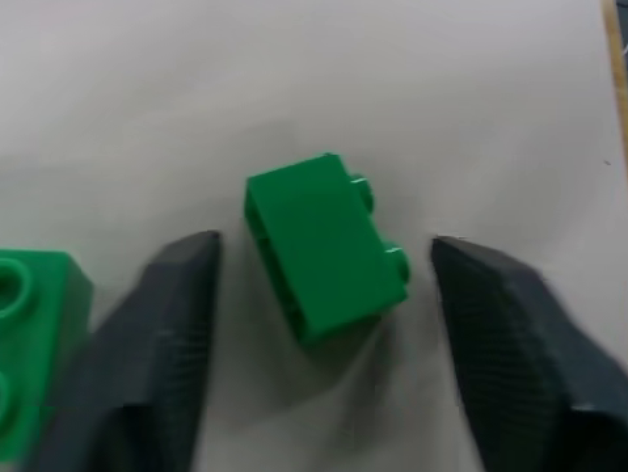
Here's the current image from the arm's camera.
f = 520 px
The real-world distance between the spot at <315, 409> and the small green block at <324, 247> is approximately 3.0 centimetres.
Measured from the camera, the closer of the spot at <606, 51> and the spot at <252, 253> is the spot at <252, 253>.
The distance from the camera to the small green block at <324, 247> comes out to 9.3 centimetres.
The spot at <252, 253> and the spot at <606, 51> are 10.8 centimetres apart.
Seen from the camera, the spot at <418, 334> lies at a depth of 10.4 centimetres.
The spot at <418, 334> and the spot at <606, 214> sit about 5.3 centimetres from each other.
